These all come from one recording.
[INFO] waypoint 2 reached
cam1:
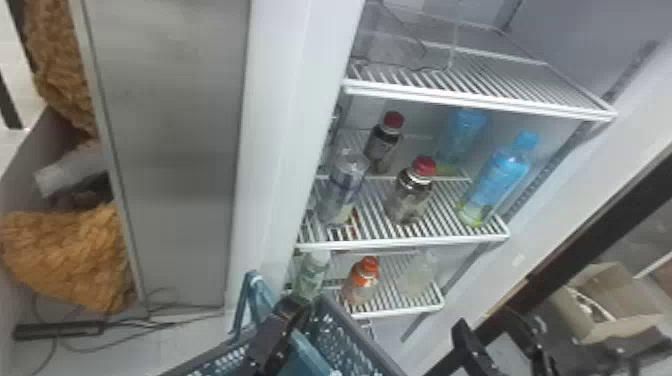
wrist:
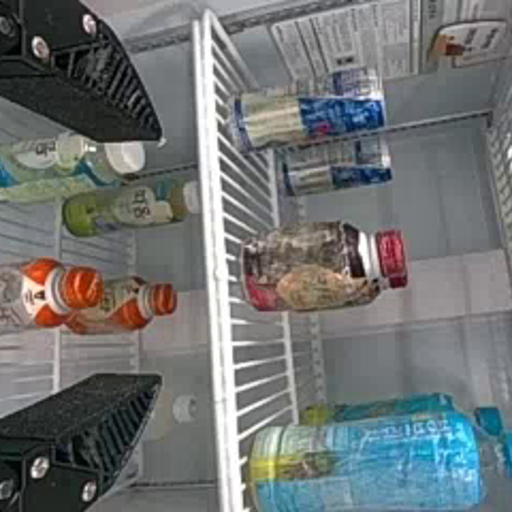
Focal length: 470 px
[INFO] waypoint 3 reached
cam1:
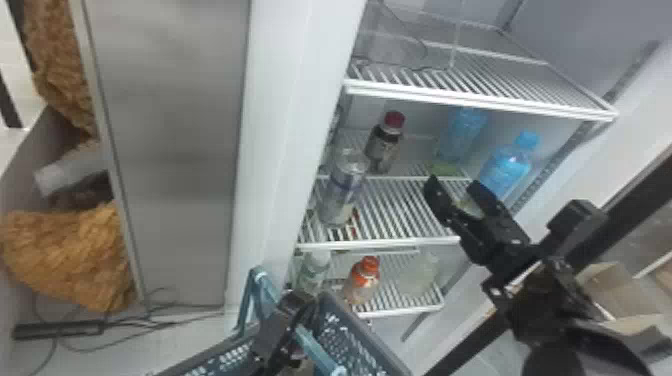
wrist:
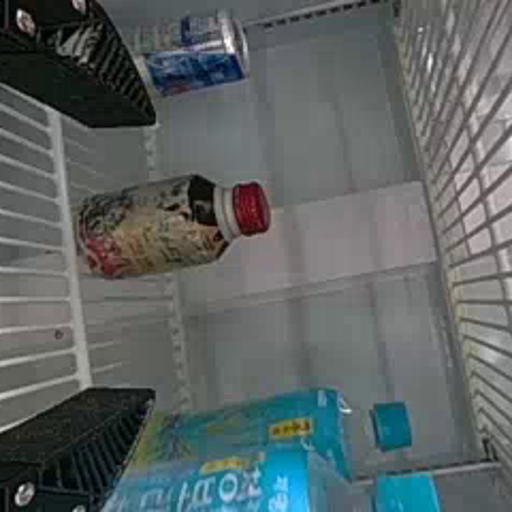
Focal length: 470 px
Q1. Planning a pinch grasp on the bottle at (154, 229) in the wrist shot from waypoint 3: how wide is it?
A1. 6 cm

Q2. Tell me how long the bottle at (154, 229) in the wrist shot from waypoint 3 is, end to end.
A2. 13 cm

